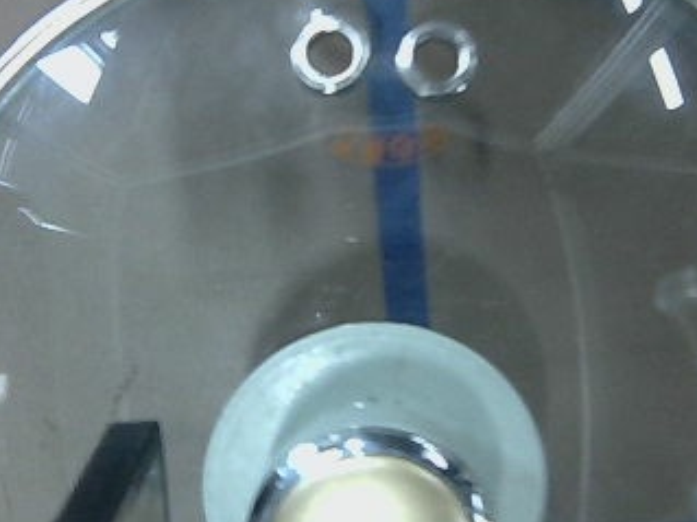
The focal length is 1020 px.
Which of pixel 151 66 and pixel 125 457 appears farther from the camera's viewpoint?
pixel 151 66

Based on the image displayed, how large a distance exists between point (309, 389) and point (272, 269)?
4.9 cm

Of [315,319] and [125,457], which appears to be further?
[315,319]

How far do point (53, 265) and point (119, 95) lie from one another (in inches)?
1.62

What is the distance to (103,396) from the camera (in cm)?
23.7

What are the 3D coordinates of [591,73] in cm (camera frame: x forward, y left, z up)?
(21.7, -5.2, 4.1)

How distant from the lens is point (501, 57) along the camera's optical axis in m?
0.217

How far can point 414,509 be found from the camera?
160mm

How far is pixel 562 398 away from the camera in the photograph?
0.768 feet

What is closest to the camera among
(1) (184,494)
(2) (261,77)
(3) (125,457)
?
(3) (125,457)

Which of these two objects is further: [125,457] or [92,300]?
[92,300]

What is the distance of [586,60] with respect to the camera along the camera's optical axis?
0.217 meters

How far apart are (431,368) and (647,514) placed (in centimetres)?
8.5

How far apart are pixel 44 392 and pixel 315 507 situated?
0.327ft

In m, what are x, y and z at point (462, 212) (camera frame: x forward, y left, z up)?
(0.225, -0.025, 0.011)

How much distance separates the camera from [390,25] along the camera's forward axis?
21.6cm

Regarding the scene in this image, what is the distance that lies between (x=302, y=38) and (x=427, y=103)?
30 mm

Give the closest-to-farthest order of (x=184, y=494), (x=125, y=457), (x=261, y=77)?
(x=125, y=457) < (x=261, y=77) < (x=184, y=494)

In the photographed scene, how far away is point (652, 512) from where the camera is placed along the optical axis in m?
0.240

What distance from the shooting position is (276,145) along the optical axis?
22.3 cm

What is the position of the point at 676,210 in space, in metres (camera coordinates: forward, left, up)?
(0.224, -0.073, 0.011)

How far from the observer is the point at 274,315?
9.12 inches
